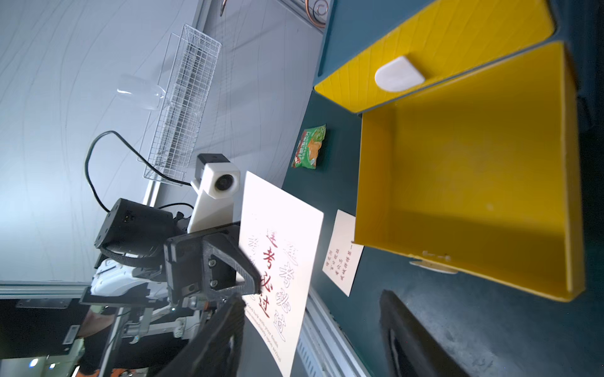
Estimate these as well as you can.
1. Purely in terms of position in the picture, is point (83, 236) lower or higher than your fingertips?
higher
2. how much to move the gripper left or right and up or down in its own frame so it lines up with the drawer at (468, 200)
18.7 centimeters right; 3.7 centimeters down
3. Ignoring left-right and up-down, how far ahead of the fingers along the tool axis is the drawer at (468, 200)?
15.1 centimeters
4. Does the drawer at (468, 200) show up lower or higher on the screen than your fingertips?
higher
